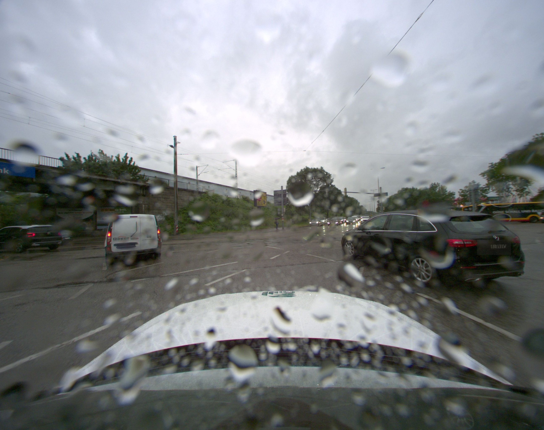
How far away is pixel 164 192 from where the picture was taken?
1085 inches

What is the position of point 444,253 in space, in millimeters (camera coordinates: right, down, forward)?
(3098, 725, 3747)

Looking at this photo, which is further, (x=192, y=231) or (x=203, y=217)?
(x=203, y=217)

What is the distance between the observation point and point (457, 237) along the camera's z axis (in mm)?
3573

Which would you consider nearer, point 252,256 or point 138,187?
point 252,256

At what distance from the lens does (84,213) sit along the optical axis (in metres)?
23.5

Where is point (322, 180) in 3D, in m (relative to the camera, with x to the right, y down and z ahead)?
(11.35, -8.00, 49.23)

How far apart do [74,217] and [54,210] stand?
2129mm

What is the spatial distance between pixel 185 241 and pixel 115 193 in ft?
54.9

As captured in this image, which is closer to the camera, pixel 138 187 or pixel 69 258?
pixel 69 258

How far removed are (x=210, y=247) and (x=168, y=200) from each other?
21398 mm

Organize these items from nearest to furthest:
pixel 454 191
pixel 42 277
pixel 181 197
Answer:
pixel 42 277
pixel 181 197
pixel 454 191

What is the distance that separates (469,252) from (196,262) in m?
7.24

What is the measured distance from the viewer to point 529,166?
3727 centimetres

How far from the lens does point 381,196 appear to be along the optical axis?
111 feet

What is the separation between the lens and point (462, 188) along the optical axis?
4303 cm

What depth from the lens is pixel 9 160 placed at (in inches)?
633

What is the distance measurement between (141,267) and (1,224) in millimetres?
34018

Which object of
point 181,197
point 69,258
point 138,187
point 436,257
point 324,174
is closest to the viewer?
point 436,257

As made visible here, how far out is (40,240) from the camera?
12064 millimetres

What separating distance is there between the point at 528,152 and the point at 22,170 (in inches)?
2852

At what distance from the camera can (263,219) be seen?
1337 inches

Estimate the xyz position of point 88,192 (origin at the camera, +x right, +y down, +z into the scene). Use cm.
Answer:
(-2172, -239, 2365)
